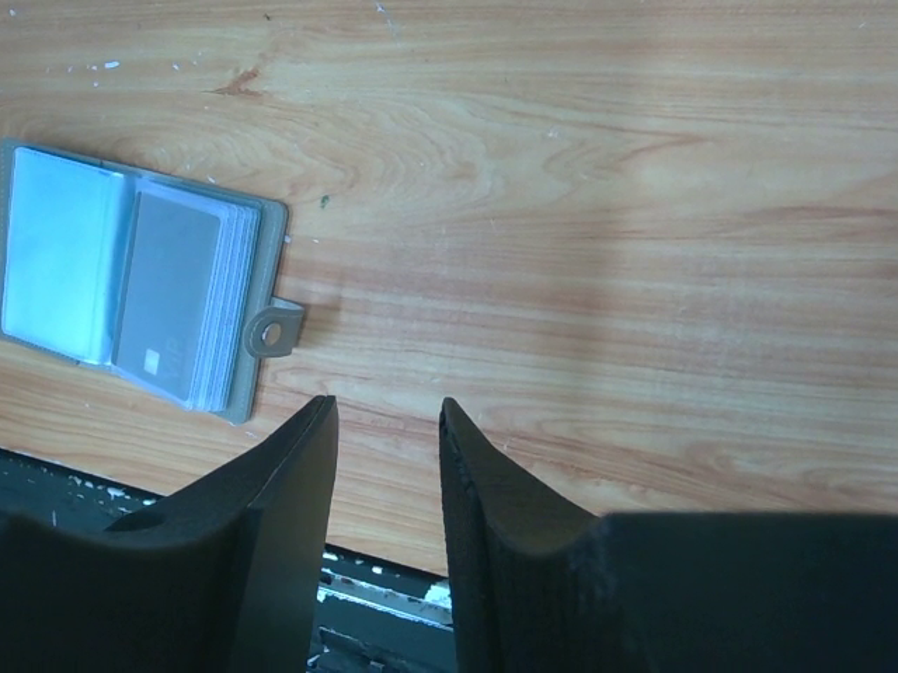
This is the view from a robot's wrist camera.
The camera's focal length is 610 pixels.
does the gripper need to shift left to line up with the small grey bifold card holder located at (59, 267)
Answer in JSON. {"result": true}
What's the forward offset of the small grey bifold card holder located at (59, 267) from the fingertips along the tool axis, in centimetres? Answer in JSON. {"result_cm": 13.5}
